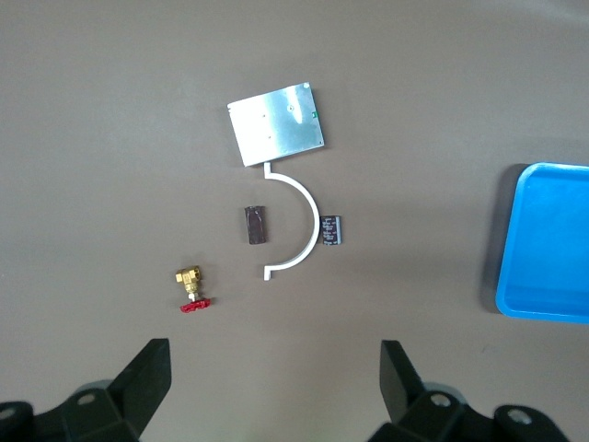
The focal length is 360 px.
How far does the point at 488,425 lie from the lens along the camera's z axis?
0.100m

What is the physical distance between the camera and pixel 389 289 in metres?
0.632

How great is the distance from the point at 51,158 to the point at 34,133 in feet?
0.155

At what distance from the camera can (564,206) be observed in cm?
60.2

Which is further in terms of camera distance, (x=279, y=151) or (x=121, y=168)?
(x=121, y=168)

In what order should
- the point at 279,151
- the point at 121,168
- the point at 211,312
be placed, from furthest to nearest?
the point at 211,312
the point at 121,168
the point at 279,151

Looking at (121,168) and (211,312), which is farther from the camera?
(211,312)

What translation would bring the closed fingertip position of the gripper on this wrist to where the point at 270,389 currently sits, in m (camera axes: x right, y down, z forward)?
(-0.041, 0.248, 0.503)

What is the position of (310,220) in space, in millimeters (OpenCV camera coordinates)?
(23, -7, 614)

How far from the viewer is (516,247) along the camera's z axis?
2.013ft

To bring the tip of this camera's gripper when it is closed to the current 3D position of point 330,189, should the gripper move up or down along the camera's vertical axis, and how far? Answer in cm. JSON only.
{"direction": "up", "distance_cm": 12.3}

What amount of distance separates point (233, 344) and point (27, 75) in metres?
0.571

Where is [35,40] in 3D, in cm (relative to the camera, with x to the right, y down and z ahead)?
(-42.2, -29.6, 57.0)

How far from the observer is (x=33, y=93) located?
0.584 metres

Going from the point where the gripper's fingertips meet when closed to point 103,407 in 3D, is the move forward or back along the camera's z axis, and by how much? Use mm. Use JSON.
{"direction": "back", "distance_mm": 63}

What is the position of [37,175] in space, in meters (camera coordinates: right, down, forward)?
(-0.446, -0.085, 0.606)

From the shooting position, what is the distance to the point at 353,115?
0.583 meters

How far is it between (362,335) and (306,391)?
153 mm

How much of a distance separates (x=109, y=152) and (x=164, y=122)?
4.29 inches

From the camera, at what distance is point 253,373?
663 millimetres

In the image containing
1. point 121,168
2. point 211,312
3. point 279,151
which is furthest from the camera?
point 211,312

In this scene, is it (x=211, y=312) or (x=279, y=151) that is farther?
(x=211, y=312)

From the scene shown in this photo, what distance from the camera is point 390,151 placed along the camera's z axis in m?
0.593

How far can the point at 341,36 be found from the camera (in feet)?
1.849

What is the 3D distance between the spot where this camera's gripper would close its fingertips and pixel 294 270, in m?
0.465

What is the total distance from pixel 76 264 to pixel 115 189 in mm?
157

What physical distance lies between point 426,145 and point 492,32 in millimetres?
199
